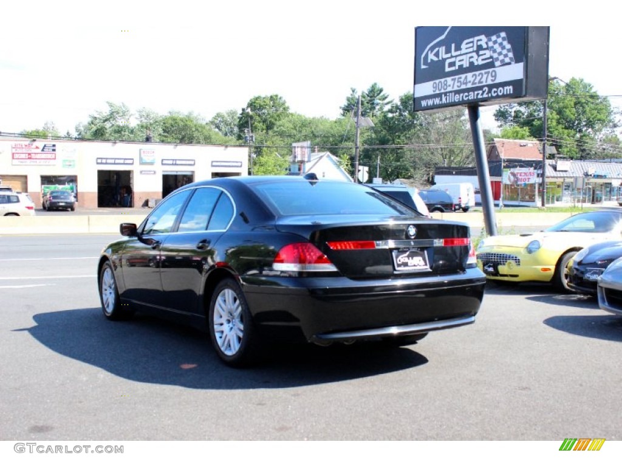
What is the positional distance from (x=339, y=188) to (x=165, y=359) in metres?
2.21

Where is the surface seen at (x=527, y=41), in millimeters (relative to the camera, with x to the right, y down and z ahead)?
(4165, -3686, 12492)

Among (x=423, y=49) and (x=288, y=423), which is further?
(x=423, y=49)

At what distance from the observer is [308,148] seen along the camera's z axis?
58.5 metres

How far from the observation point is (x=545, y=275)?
9164mm

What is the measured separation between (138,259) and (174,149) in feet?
161

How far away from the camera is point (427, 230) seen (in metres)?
5.11

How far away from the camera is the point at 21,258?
50.6ft

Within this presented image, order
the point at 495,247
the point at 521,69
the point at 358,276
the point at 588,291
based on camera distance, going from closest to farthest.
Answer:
the point at 358,276
the point at 588,291
the point at 495,247
the point at 521,69

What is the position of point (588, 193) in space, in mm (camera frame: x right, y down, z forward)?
(27970, -4066, 65375)

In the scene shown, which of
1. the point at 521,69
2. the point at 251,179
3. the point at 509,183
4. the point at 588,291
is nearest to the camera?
the point at 251,179

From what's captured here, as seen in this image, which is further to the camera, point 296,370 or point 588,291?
point 588,291

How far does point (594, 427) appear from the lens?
12.7ft

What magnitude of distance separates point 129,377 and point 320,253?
5.92 feet

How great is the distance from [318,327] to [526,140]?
7205 centimetres

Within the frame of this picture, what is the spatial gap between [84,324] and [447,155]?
71.4 meters

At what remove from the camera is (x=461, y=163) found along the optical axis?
75.8 m

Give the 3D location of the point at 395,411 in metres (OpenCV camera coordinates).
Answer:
(0.54, 1.14, 4.17)

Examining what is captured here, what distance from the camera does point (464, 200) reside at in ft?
154

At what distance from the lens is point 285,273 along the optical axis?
472 cm

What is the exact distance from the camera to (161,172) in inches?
2132

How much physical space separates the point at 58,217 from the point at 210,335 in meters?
22.6

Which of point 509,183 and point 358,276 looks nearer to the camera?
point 358,276
